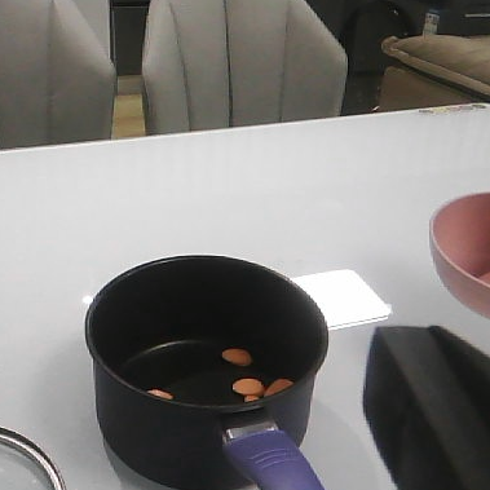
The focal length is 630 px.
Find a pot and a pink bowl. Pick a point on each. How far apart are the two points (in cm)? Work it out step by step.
Pot: pixel (162, 323), depth ≈ 53.0 cm
Pink bowl: pixel (481, 234), depth ≈ 53.6 cm
Offset across the image ≈ 27.8 cm
Depth offset = 53.6 - 53.0 = 0.6 cm
Total distance = sqrt(offset across the image^2 + depth offset^2) = sqrt(27.8^2 + 0.6^2) = 27.8 cm
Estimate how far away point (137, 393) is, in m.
0.380
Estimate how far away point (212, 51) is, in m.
1.402
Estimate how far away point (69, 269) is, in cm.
64.7
